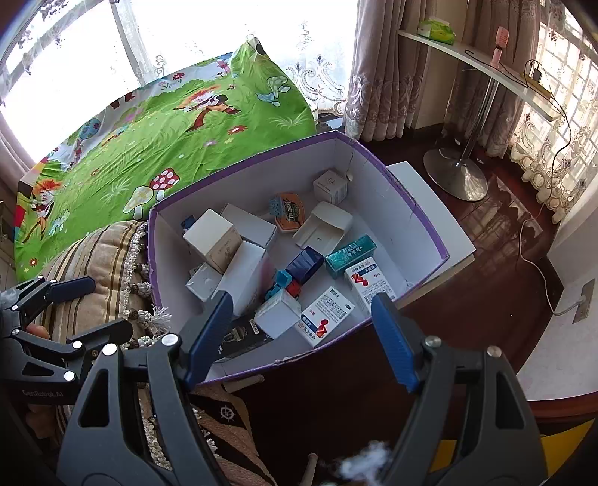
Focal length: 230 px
<question>Estimate the small box's real width, not how big it looks in the image. Give it in metres. No need to be exact.</question>
<answer>0.04 m</answer>
<question>What depth does the camera see the purple box at, in metres? No need to be exact.</question>
<answer>0.26 m</answer>
<question>distance from the purple box seen at column 407, row 211 to the small box seen at column 325, row 316, in metres? No need to be exact.</question>
<answer>0.16 m</answer>
<question>What's the distance to the small box from the camera position, in metres? No need to be exact.</question>
<answer>0.26 m</answer>
